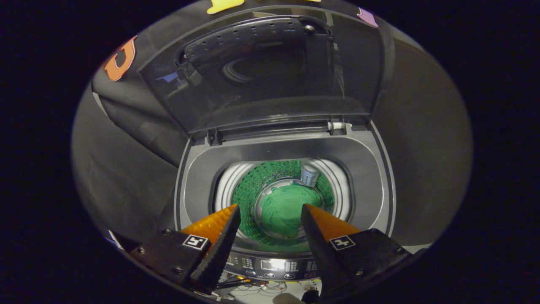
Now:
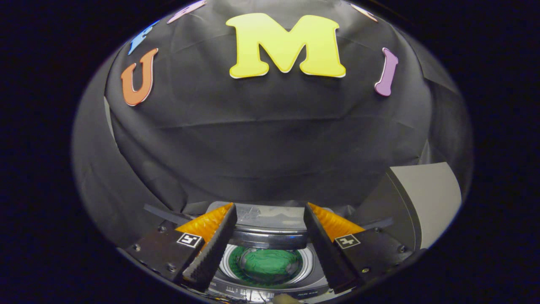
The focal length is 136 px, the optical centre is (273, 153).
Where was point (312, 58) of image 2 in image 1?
out of view
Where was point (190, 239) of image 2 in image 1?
on the gripper
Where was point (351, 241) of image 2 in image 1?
on the gripper
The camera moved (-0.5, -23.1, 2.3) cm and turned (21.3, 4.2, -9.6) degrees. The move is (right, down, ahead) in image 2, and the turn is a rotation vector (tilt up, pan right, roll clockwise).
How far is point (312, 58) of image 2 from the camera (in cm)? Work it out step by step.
In image 1: out of view, so can't triangulate
Estimated depth: about 23.0 cm
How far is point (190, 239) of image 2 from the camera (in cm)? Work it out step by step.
In image 1: it moves with the camera, so can't triangulate
Estimated depth: about 6.0 cm
